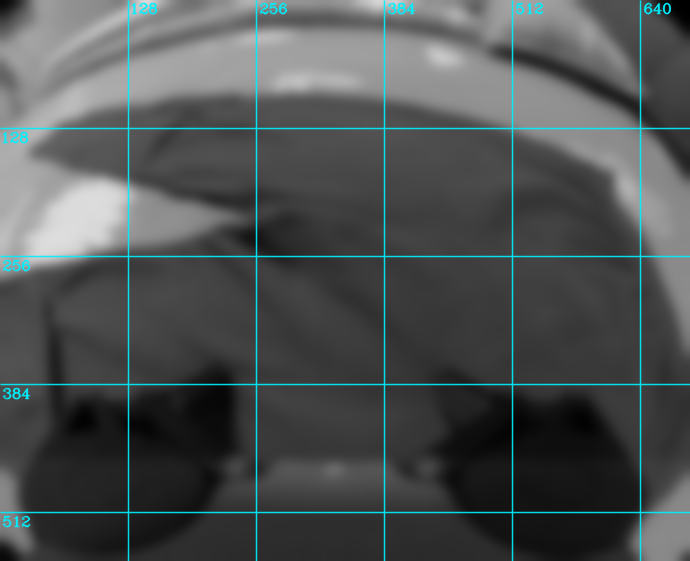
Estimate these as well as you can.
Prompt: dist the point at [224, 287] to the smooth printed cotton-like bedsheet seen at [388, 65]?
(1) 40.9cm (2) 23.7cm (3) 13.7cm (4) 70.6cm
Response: 1

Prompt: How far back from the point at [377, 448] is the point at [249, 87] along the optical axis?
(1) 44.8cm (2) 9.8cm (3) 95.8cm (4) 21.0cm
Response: 4

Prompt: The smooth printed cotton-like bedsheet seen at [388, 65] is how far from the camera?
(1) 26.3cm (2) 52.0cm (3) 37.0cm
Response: 3

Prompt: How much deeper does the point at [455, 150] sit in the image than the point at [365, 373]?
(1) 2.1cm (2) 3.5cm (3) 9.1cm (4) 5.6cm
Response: 3

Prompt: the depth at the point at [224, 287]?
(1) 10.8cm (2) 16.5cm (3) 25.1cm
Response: 2

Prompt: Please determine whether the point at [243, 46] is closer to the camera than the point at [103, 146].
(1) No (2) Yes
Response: 1

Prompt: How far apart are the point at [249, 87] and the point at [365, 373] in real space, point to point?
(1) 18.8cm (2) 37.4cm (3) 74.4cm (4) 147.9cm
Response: 2

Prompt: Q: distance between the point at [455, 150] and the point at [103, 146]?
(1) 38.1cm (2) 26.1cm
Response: 1

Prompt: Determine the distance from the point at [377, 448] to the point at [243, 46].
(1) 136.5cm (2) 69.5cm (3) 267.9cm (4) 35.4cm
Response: 2

